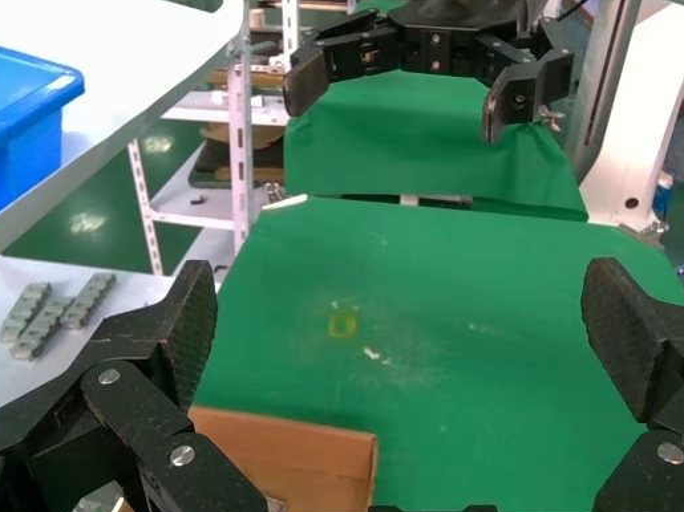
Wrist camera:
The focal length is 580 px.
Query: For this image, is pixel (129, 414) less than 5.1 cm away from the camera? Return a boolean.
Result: false
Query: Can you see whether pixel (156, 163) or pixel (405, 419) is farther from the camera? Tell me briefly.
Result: Comparing pixel (156, 163) with pixel (405, 419), the object at greater depth is pixel (156, 163).
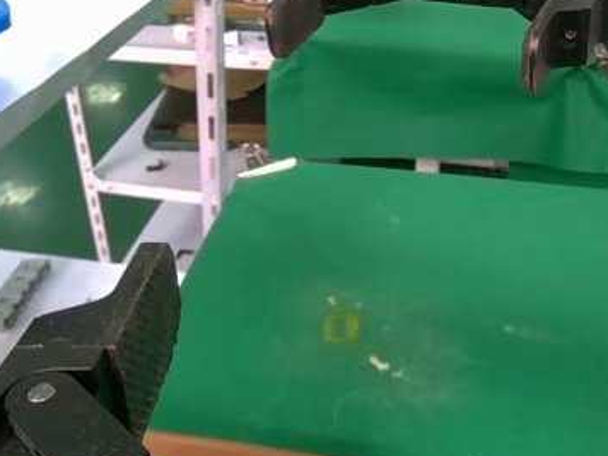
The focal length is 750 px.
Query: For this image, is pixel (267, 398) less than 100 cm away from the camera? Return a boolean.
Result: true
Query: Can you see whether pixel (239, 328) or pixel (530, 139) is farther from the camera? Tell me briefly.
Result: Comparing pixel (239, 328) with pixel (530, 139), the object at greater depth is pixel (530, 139).
